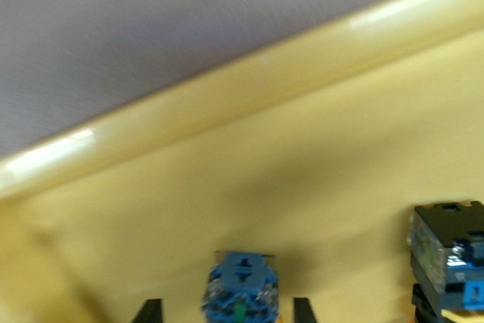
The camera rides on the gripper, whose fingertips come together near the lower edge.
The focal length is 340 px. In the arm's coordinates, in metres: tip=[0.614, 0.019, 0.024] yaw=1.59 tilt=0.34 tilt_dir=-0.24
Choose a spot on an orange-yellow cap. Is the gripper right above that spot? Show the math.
Orange-yellow cap: at (240, 322)
Spot straight below the gripper: (227, 312)
Offset right in the image ≈ 0.006 m
Offset up in the image ≈ -0.004 m
Image right, in the arm's axes = (cos(yaw), sin(yaw)) = (cos(1.59), sin(1.59)) = (-0.019, 1.000)
Image up, in the arm's axes = (-sin(yaw), cos(yaw)) = (-1.000, -0.019)
Move = offset right · image right + offset up · image up = 0.006 · (-0.019, 1.000) + (-0.004) · (-1.000, -0.019) = (0.004, 0.006) m
Goal = tip + move = (0.614, 0.019) + (0.004, 0.006) = (0.618, 0.025) m
Distance to move = √(0.004² + 0.006²) = 0.007 m
Lined up (within 0.02 m)? 0.007 < 0.02, so yes
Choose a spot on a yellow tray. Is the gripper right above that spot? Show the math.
Yellow tray: at (230, 95)
Spot straight below the gripper: (227, 312)
Offset right in the image ≈ 0.004 m
Offset up in the image ≈ 0.101 m
Image right, in the arm's axes = (cos(yaw), sin(yaw)) = (cos(1.59), sin(1.59)) = (-0.019, 1.000)
Image up, in the arm's axes = (-sin(yaw), cos(yaw)) = (-1.000, -0.019)
Move = offset right · image right + offset up · image up = 0.004 · (-0.019, 1.000) + 0.101 · (-1.000, -0.019) = (-0.101, 0.002) m
Goal = tip + move = (0.614, 0.019) + (-0.101, 0.002) = (0.513, 0.021) m
Distance to move = √((-0.101)² + 0.002²) = 0.101 m
Lined up (within 0.02 m)? 0.101 ≥ 0.02, so no
